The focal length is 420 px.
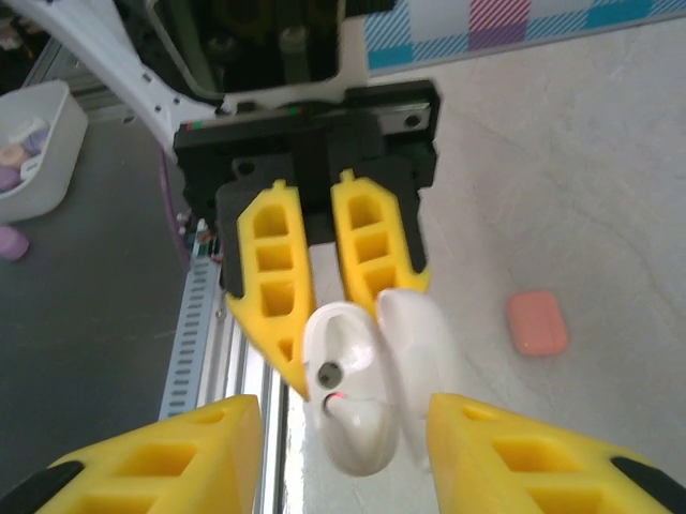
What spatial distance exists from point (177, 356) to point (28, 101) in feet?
1.799

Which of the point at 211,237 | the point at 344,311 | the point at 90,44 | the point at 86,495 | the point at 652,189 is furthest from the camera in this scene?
the point at 211,237

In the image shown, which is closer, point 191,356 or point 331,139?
point 331,139

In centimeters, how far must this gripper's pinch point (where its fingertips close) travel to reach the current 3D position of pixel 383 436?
1.9

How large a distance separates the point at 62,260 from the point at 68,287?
1.98 inches

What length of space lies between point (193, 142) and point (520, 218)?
0.396 metres

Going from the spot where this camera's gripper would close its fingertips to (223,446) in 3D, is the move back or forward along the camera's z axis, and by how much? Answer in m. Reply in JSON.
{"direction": "back", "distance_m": 0.024}

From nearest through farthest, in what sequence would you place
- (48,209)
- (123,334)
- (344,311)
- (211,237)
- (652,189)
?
(344,311), (652,189), (123,334), (211,237), (48,209)

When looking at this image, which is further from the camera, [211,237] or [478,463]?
[211,237]

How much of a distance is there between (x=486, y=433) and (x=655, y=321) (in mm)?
397

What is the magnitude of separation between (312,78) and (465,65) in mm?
550

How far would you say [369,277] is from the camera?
0.420 feet

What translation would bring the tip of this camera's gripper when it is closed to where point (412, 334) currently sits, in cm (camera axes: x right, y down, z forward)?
(1.6, -1.7, 0.7)

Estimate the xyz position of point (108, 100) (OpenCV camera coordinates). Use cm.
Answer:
(-40.9, -28.3, 74.5)

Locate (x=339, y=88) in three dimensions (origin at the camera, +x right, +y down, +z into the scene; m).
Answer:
(0.000, -0.061, 0.151)

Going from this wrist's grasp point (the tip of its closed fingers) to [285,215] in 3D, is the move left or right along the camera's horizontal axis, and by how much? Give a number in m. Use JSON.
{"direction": "left", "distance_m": 0.018}

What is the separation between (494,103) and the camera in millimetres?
542

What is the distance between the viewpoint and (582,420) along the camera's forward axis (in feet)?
1.137

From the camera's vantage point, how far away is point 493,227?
453mm

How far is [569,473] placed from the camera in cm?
5.9

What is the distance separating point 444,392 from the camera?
9.0cm

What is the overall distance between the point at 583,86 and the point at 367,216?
52.9 centimetres

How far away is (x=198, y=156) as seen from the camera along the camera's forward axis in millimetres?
143

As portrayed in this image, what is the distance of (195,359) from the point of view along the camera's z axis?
45.2cm

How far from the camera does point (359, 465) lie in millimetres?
107

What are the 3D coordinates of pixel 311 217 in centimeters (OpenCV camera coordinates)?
(-1.1, -1.6, 17.0)

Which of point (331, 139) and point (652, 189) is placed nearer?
point (331, 139)
